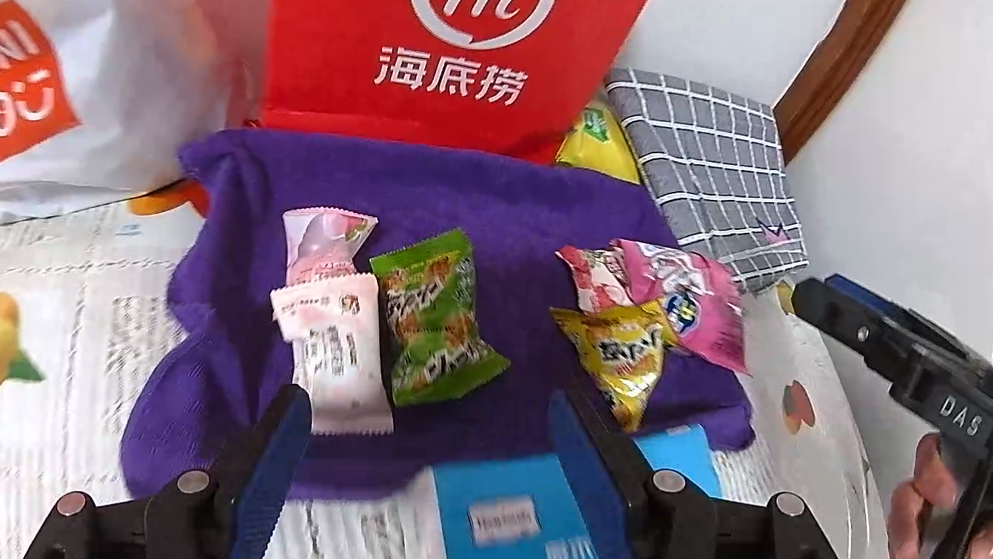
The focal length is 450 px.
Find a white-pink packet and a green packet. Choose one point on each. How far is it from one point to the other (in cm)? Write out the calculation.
White-pink packet: at (337, 347), depth ≈ 19.9 cm
Green packet: at (439, 333), depth ≈ 20.6 cm
Difference in the image plane ≈ 4.7 cm
Depth difference = 20.6 - 19.9 = 0.7 cm
Total distance = sqrt(difference in the image plane^2 + depth difference^2) = sqrt(4.7^2 + 0.7^2) = 4.8 cm
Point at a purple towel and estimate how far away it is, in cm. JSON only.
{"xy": [512, 201], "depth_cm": 32.5}
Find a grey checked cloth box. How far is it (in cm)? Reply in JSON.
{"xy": [716, 165], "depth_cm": 40.3}
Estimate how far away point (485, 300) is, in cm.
27.4
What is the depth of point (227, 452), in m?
0.081
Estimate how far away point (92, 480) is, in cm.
14.8
